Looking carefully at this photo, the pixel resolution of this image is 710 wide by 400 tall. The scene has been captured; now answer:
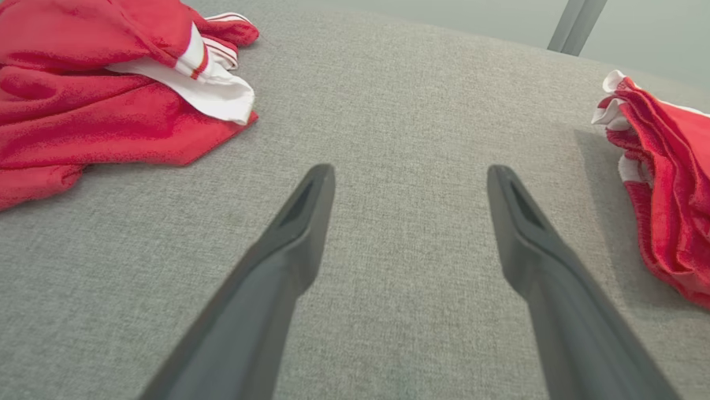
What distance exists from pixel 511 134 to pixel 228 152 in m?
0.19

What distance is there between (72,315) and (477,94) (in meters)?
0.28

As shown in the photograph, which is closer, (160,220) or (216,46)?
(160,220)

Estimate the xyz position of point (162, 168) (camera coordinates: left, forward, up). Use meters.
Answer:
(0.104, 0.218, 0.018)

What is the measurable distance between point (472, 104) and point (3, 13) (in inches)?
12.40

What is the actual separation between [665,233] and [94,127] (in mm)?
297

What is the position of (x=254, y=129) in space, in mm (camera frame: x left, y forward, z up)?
(62, 243, 44)

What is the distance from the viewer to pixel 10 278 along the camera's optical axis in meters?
0.18

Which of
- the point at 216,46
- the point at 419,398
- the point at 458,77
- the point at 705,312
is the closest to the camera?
the point at 419,398

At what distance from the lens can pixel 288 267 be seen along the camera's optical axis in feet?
0.26

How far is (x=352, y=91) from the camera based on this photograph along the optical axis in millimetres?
281

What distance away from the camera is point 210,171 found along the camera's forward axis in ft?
0.72

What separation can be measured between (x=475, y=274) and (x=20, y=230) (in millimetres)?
214

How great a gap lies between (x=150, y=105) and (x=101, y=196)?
0.174ft

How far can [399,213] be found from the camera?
8.24 inches

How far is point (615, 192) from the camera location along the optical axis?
23.4 centimetres

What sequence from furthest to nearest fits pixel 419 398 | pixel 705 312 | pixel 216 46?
pixel 216 46 → pixel 705 312 → pixel 419 398

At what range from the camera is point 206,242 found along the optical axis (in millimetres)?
192

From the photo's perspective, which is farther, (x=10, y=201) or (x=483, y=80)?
(x=483, y=80)

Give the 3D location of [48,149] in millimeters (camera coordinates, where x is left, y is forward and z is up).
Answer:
(147, 195, 25)

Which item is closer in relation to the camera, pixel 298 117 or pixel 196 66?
pixel 196 66

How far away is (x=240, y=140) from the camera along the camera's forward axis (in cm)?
23.7

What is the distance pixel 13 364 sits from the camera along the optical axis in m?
0.16
